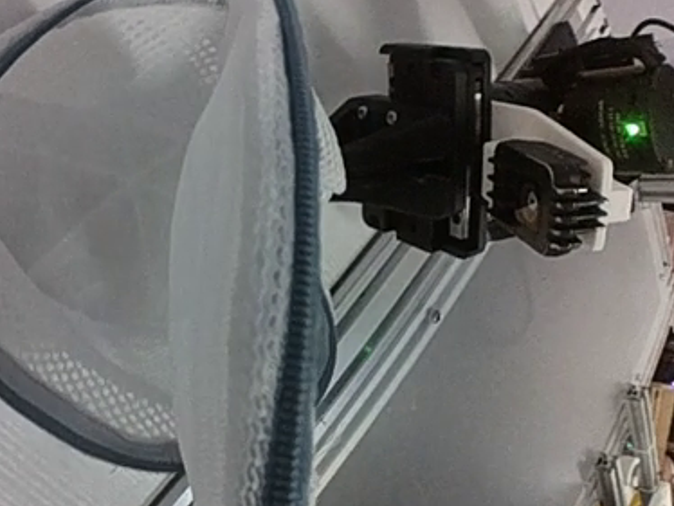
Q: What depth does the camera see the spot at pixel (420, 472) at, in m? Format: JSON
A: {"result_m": 0.475}
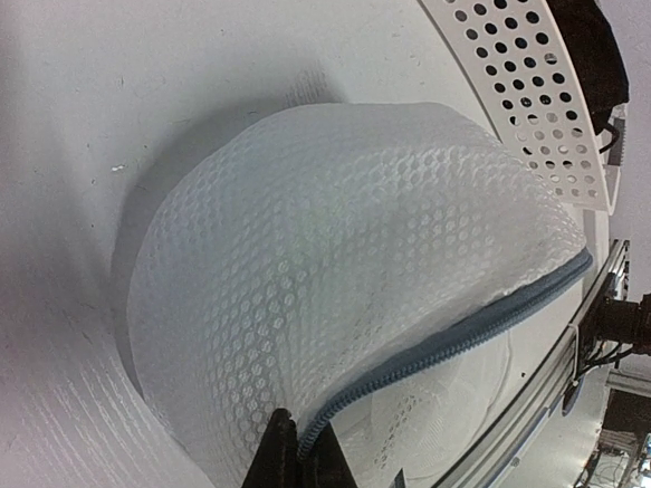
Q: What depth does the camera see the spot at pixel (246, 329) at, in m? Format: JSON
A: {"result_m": 0.101}
